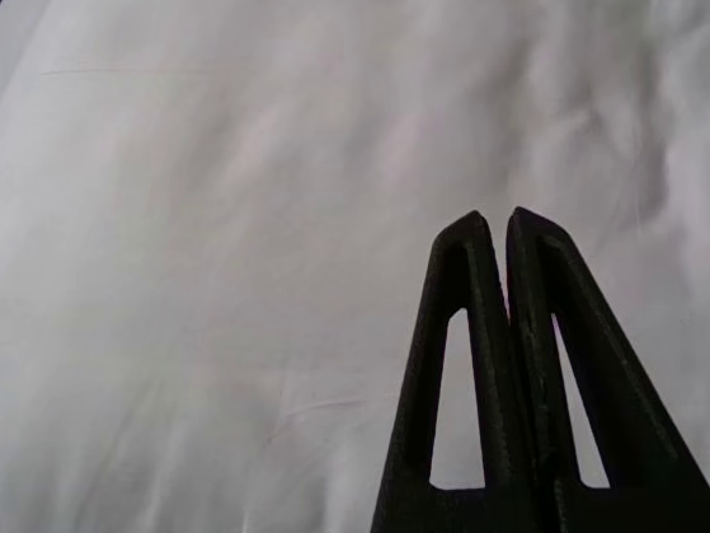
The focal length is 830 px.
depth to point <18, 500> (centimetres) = 28.5
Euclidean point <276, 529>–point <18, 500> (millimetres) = 89
